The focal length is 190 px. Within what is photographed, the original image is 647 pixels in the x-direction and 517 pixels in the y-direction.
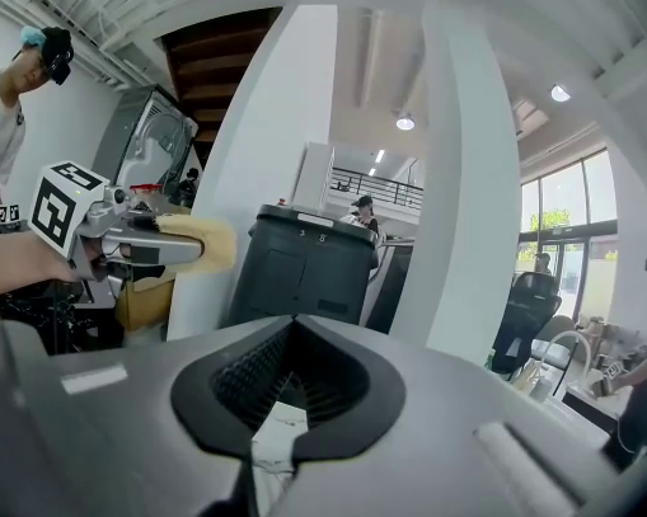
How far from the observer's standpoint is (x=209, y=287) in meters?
0.822

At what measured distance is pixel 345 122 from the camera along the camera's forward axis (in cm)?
460.2

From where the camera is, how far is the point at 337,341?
0.084 meters

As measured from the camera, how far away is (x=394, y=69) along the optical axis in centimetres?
278.4

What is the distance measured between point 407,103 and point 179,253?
5.363 metres

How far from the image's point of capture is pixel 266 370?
3.40 inches

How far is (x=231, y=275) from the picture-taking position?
39.83 inches

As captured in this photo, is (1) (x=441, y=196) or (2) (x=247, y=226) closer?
(1) (x=441, y=196)

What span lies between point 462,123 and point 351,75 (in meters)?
4.722

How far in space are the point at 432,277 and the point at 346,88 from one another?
523.1 centimetres

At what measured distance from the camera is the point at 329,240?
2.399ft

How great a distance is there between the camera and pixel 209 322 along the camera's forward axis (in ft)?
2.928

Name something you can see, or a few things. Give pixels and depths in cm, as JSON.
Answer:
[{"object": "scrubber", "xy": [209, 243], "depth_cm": 19.8}]

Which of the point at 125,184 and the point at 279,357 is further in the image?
the point at 125,184

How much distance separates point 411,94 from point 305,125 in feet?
11.981

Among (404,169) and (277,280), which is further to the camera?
(404,169)

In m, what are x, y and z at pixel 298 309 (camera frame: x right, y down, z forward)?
(-0.096, 0.200, 0.747)

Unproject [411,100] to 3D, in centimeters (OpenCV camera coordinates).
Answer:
(217.1, -351.7, 340.4)
